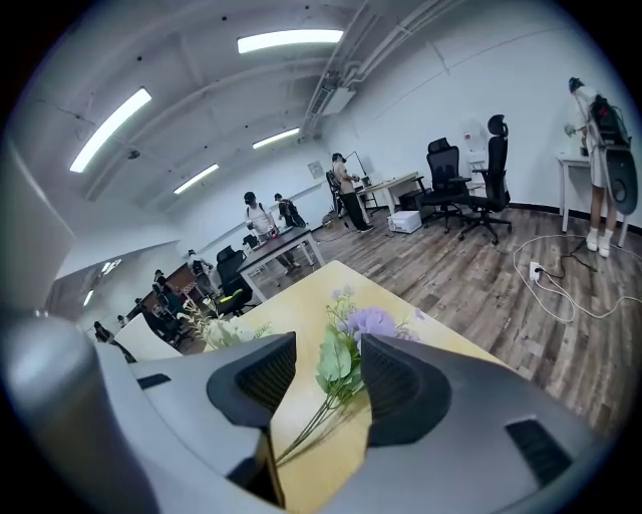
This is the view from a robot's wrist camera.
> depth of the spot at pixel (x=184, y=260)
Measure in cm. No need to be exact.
429 cm, roughly.
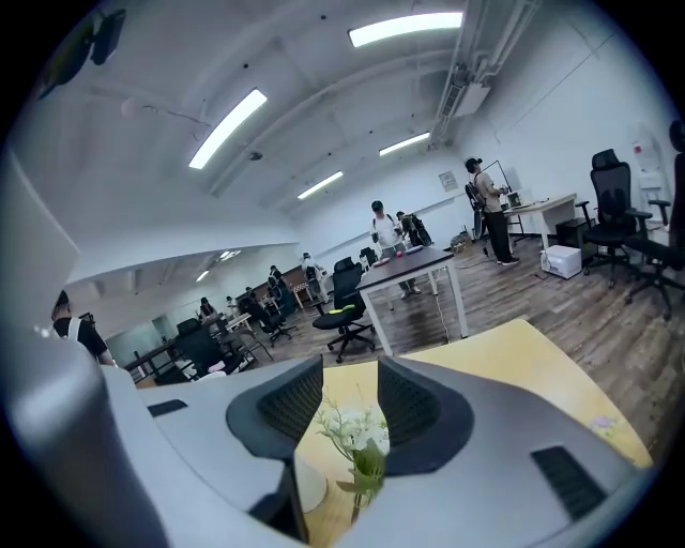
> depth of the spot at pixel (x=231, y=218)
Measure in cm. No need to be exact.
330 cm, roughly.
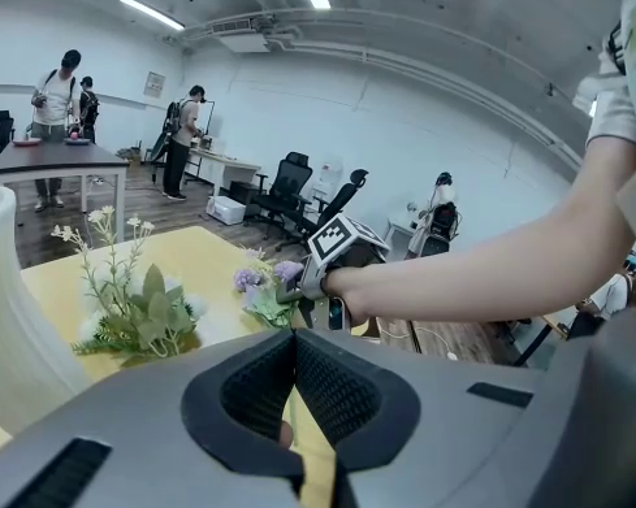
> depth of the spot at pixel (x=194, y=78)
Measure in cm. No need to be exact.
329 cm, roughly.
